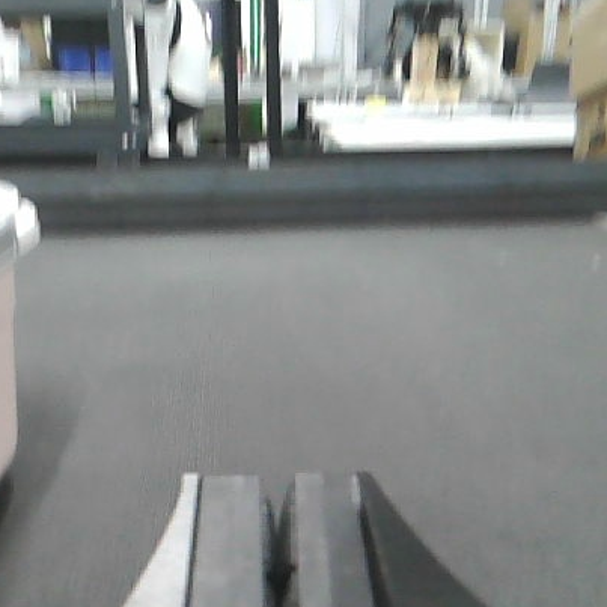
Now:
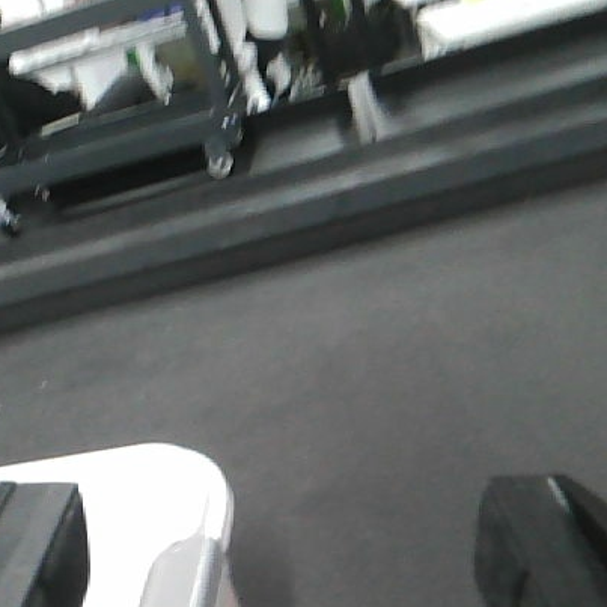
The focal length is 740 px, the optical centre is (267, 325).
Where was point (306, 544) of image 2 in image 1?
[102, 397]
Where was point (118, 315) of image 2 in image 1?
out of view
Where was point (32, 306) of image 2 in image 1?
out of view
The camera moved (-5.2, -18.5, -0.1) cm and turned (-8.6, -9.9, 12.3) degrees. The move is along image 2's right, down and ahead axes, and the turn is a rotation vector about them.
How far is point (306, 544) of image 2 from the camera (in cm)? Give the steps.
Same point in image 1: (102, 397)
Lens distortion: small
Without the rotation = (102, 397) rotated by (8.6, 9.9, -12.3) degrees = (239, 305)
Disparity in y = 305 − 544 = -239 px
Pixels from centre = 305 − 325 = -20 px
Depth = (focal length × move down − pixels from centre × move ahead) / disparity = (740 × (-18.5) − (-20) × (-0.1)) / (-239) = (-13690 − 2) / (-239) = -13692 / (-239) = 57.3 cm
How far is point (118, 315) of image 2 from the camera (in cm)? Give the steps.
Same point in image 1: out of view, so can't triangulate
Depth ≈ 104.7 cm
